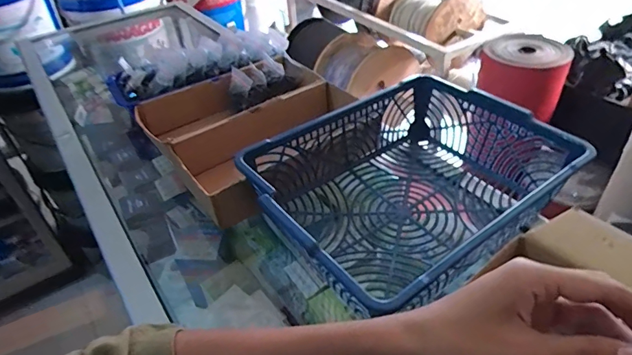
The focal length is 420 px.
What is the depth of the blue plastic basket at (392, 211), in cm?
43.8
